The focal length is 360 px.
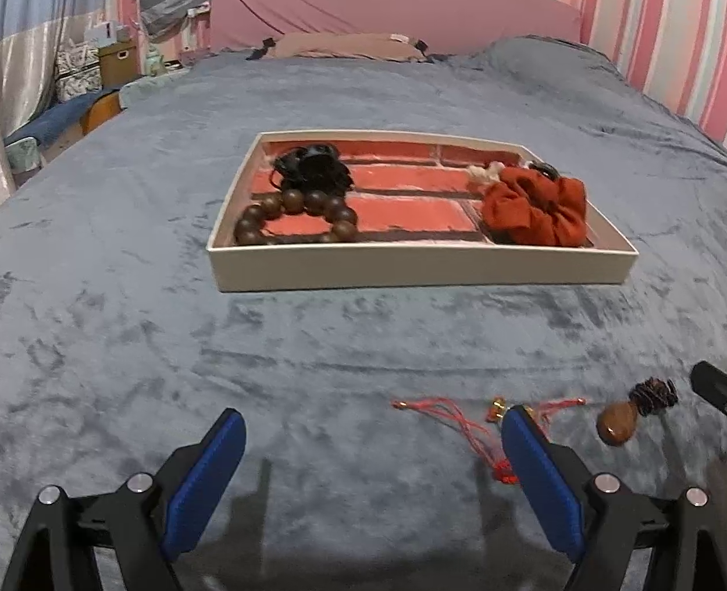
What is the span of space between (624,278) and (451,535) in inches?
10.17

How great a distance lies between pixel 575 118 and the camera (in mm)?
759

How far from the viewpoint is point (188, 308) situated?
20.9 centimetres

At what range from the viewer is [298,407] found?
0.166 m

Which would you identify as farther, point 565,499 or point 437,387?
point 437,387

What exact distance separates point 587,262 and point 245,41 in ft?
6.121

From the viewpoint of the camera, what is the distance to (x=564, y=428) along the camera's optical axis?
0.158m

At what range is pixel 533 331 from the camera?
20.9 cm

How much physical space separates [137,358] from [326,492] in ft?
0.435

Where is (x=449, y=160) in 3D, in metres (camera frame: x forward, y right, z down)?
(0.411, 0.105, -0.166)

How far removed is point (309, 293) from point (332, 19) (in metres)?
1.770

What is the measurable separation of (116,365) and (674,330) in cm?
41.7

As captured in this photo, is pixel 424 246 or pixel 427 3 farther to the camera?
pixel 427 3

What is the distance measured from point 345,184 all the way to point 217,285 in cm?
15.8

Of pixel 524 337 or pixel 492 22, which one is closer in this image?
pixel 524 337

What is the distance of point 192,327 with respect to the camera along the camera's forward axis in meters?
0.198

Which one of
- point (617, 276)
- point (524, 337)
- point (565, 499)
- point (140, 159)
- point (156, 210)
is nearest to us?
point (565, 499)

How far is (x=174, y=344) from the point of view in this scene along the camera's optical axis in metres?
0.187

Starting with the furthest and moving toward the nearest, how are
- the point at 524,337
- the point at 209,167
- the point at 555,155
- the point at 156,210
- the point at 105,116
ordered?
1. the point at 105,116
2. the point at 555,155
3. the point at 209,167
4. the point at 156,210
5. the point at 524,337

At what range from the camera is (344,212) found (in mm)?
268

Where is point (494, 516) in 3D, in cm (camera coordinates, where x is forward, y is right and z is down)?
(12.7, 5.7, 9.5)

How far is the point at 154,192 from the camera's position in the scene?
1.065 feet

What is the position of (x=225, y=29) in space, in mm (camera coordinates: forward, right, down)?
(1340, -701, -1343)
